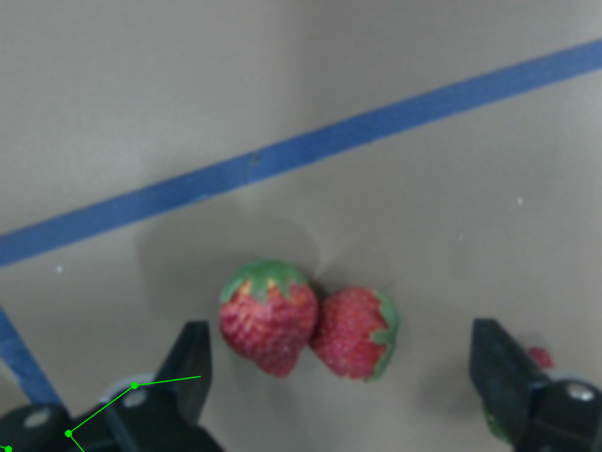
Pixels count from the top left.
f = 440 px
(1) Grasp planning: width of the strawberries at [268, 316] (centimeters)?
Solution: About 3.2 cm
